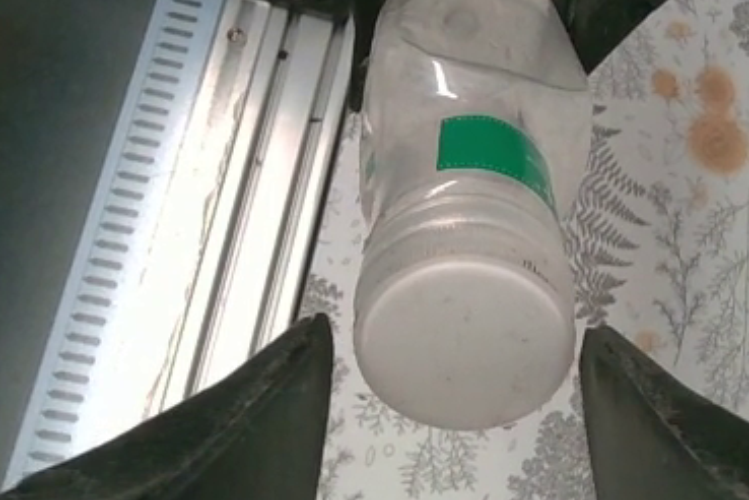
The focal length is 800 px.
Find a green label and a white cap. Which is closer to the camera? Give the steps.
Green label: at (471, 141), depth: about 16.7 cm
White cap: at (463, 334), depth: about 13.8 cm
Comparison: 13.8 < 16.7
Closer to the camera: white cap
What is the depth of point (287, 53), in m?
0.521
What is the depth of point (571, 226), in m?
0.526
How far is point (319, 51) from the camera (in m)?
0.524
